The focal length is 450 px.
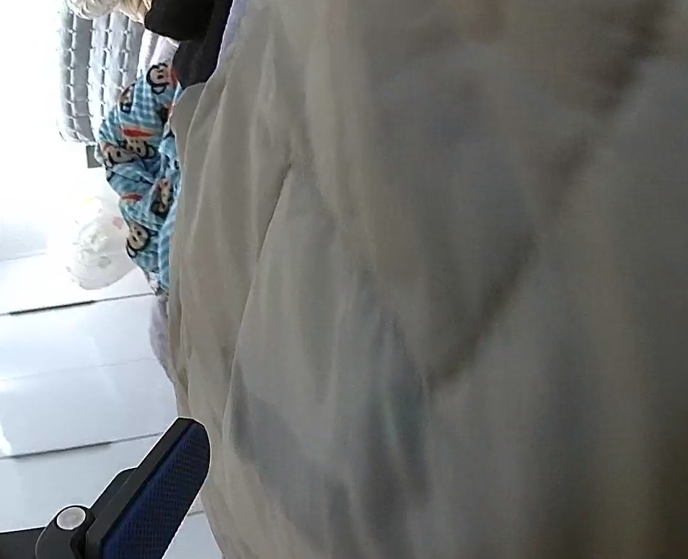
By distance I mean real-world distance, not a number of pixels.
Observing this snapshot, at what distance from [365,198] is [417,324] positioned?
0.87 inches

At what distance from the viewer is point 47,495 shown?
146.9cm

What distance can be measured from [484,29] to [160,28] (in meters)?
0.506

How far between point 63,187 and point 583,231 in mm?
2474

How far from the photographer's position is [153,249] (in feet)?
2.341

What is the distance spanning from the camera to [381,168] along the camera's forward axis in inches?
2.69

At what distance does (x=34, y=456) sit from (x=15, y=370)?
1.513ft

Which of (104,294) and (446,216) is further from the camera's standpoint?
(104,294)

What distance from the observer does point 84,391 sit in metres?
1.852

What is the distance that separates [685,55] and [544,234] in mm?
28

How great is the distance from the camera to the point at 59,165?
6.057 ft

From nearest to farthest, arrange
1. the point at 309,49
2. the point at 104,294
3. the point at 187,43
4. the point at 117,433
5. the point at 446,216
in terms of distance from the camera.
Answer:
1. the point at 446,216
2. the point at 309,49
3. the point at 187,43
4. the point at 117,433
5. the point at 104,294

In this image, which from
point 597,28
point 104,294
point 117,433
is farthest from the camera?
point 104,294

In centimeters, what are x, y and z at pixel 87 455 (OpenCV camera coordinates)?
(-119.2, 77.4, 166.7)

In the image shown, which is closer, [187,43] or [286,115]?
[286,115]

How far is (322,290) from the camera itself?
0.087m

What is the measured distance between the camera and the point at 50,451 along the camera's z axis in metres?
1.603

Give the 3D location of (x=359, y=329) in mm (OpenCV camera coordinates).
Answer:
(3, 9, 77)

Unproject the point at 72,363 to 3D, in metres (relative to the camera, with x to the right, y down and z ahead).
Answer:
(-1.379, 0.399, 1.909)

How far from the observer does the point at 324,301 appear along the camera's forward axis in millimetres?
86

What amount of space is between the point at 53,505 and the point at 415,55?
216.1 centimetres

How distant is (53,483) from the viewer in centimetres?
151.6

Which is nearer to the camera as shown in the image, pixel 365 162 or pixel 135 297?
pixel 365 162
